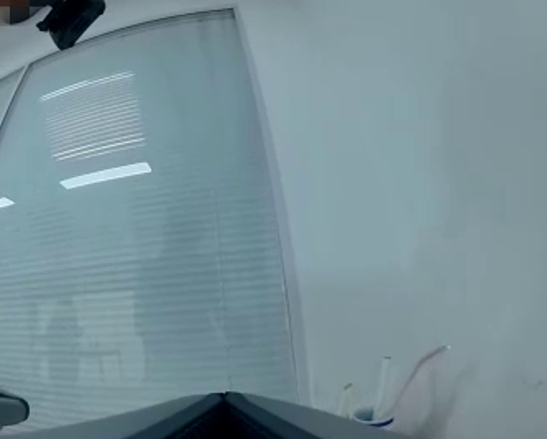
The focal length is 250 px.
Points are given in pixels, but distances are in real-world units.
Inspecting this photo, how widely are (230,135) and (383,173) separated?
430 mm

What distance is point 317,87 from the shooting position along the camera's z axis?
78.2 centimetres

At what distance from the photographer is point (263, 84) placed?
773 mm

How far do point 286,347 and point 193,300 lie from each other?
9.80 inches

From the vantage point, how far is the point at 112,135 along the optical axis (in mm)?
688

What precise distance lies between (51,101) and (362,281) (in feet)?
4.14

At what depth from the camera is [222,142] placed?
2.313 feet

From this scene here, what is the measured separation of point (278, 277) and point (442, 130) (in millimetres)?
526

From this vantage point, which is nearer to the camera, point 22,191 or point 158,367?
point 158,367

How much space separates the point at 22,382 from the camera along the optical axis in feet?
1.22

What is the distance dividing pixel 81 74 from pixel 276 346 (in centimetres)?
123.3

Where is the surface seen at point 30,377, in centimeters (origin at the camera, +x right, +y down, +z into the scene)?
(-66.0, 40.2, 38.5)

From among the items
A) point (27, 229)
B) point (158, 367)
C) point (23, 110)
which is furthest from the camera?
point (23, 110)

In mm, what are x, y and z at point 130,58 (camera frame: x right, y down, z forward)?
(-533, -674, 839)

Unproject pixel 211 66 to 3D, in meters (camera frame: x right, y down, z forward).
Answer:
(-0.203, -0.554, 0.829)

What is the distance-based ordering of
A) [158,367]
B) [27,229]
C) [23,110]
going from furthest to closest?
[23,110] → [27,229] → [158,367]

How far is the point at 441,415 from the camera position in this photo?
15.63 inches

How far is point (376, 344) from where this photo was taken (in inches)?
19.91

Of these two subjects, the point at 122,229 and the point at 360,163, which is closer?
the point at 122,229

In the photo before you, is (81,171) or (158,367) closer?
(158,367)

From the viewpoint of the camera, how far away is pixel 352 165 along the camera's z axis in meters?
0.68

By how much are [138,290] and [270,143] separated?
1.706ft

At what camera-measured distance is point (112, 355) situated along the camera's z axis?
456 millimetres
